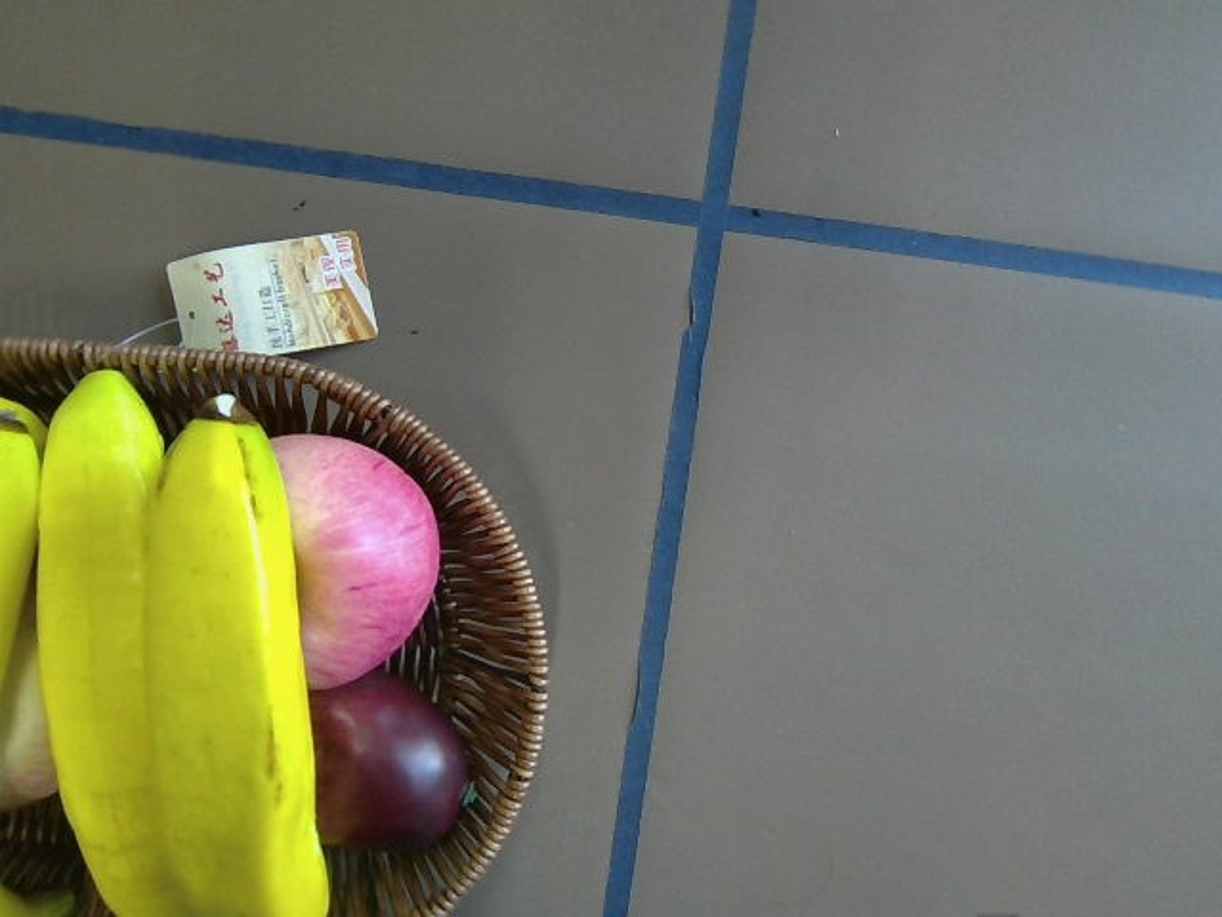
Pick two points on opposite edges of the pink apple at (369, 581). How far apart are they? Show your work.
Real size ≈ 7.2 cm
Edge pixels: (349, 442), (382, 661)
Apparent size = √((382 − 349)² + (661 − 442)²) = 221 px
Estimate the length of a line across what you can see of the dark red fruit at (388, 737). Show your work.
Real size ≈ 5.8 cm
Edge pixels: (385, 674), (396, 848)
Apparent size = √((396 − 385)² + (848 − 674)²) = 174 px
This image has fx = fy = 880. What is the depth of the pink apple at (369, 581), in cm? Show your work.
Distance from the camera = focal length × real size / apparent size = 880 × 7.2 / 221 = 28.7 cm
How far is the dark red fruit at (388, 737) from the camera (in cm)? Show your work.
Distance from the camera = focal length × real size / apparent size = 880 × 5.8 / 174 = 29.3 cm
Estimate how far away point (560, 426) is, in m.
0.348
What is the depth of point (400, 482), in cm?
28.9
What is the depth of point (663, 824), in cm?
36.0
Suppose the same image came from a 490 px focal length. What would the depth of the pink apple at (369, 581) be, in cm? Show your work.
Distance from the camera = focal length × real size / apparent size = 490 × 7.2 / 221 = 16.0 cm
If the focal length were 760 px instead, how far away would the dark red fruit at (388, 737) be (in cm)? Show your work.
Distance from the camera = focal length × real size / apparent size = 760 × 5.8 / 174 = 25.3 cm
